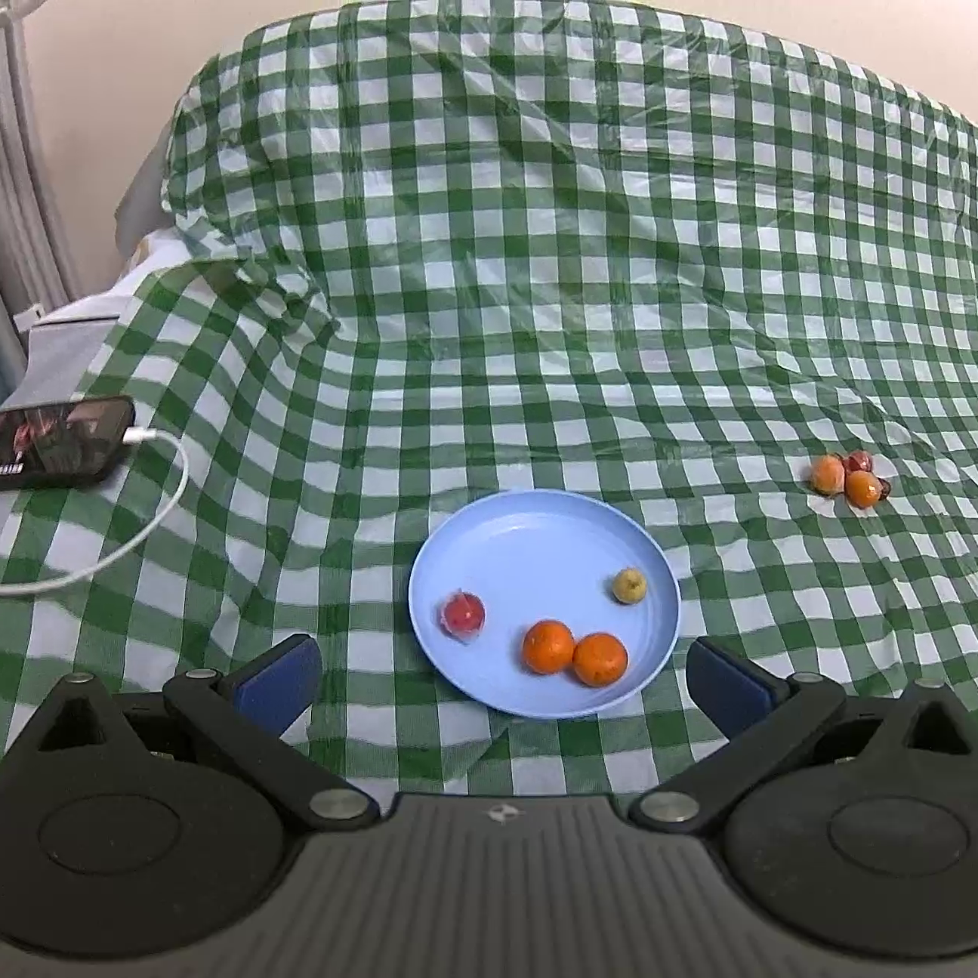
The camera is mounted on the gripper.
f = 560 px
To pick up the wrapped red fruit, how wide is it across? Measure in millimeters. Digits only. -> 33
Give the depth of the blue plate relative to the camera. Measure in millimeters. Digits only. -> 465
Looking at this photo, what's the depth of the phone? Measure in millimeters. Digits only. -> 272
